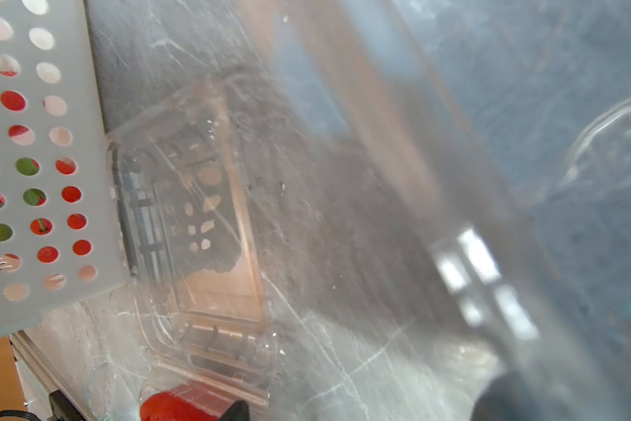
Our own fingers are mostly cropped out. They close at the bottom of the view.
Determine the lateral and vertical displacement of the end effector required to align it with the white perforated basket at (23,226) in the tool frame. It's 17.7 cm left and 2.2 cm up.
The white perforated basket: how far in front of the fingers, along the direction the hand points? 8.3 cm or so.
